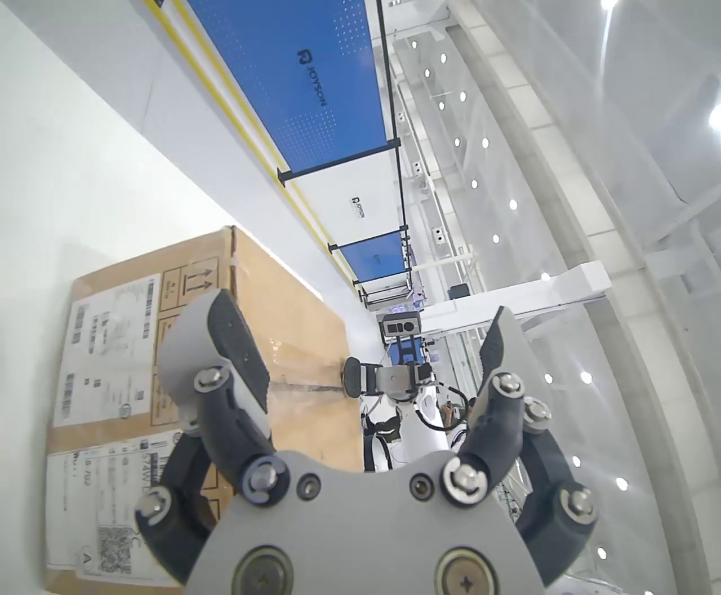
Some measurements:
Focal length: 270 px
depth from camera for the point at (214, 242)
Report lengths in meters. Leave out the unit. 0.20
Give an estimate of the distance between the point at (638, 411) and the point at (311, 253). Report lengths in meters. Leave out the unit. 6.03
Tell me which of the point at (521, 53) and the point at (638, 411) is more distant from the lens. point at (521, 53)
The point at (243, 31) is how far from the point at (314, 50) in meters? Leave out the unit. 0.41
